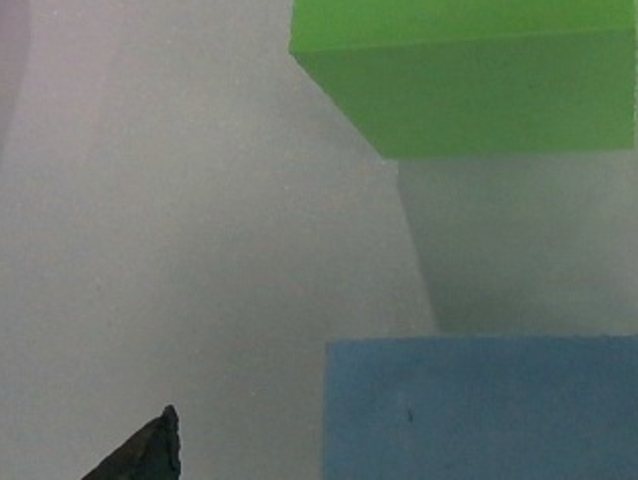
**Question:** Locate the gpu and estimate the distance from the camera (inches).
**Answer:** The camera can't see the gpu from here.

**Question:** nearer the camera? the point at (448, 263) or the point at (399, 456)
**Answer:** The point at (399, 456) is the nearer one.

**Question:** How much distance separates the camera from the point at (301, 112), in inches?
**Answer:** Approximately 8.7 in.

**Question:** What is the distance between the white table at (131, 198) and the point at (600, 19), measured point to point, in inches?
**Answer:** 5.7 in

